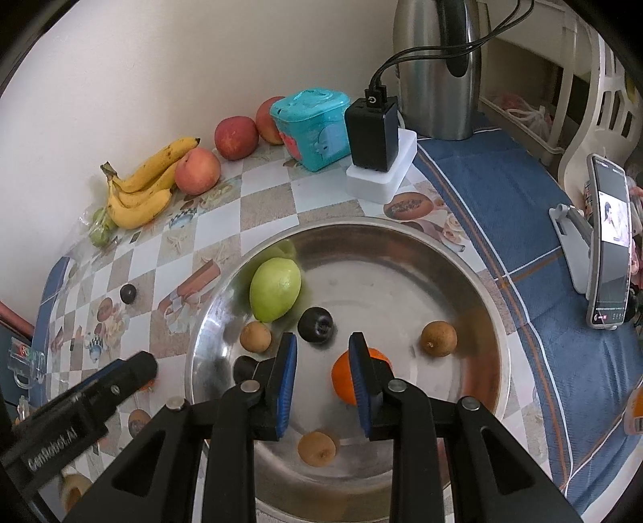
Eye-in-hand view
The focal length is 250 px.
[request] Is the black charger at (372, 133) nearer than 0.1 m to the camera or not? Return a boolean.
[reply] false
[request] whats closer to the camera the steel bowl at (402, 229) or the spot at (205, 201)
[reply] the steel bowl at (402, 229)
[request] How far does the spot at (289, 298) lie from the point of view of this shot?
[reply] 0.187 m
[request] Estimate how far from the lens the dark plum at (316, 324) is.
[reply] 0.173 m
